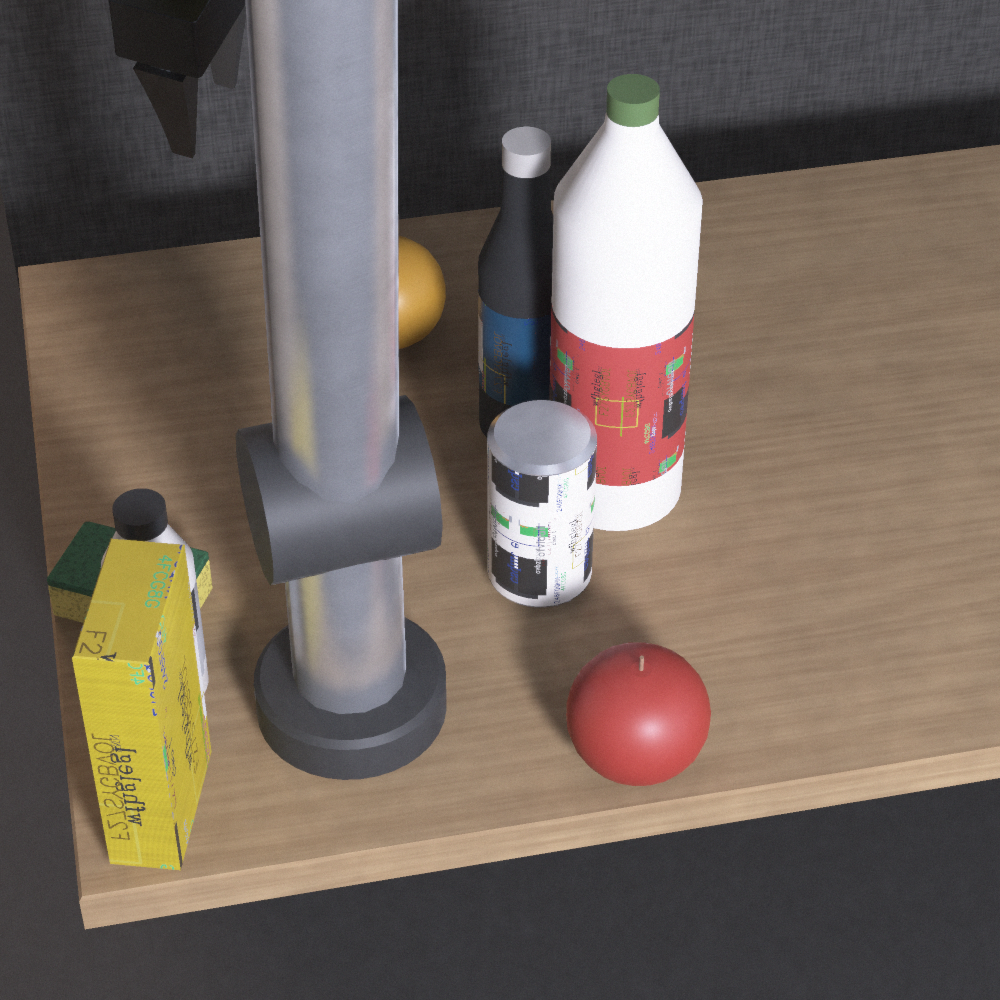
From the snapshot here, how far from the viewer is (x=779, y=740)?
1410 mm

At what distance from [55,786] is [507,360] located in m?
0.914

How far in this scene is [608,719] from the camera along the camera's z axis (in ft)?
4.389

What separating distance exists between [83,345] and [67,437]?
3.75 inches

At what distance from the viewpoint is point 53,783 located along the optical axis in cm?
226.2

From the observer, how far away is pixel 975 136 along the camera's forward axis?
2052 millimetres

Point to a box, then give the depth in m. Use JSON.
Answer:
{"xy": [144, 702], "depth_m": 1.241}

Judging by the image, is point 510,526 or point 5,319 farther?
point 5,319

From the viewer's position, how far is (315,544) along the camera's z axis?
1262mm

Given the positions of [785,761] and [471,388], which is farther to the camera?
[471,388]

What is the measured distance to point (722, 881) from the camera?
218.0 centimetres

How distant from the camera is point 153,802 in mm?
1300

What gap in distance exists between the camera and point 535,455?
1.409m

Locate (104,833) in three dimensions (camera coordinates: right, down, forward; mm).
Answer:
(-220, 186, 1324)

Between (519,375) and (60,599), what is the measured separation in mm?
327

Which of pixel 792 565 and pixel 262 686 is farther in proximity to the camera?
pixel 792 565

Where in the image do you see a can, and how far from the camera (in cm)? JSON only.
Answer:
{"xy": [541, 502], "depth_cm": 141.9}

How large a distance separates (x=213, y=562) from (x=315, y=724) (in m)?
0.185

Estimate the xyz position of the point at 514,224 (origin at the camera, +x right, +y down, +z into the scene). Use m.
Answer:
(0.009, -0.171, 1.478)
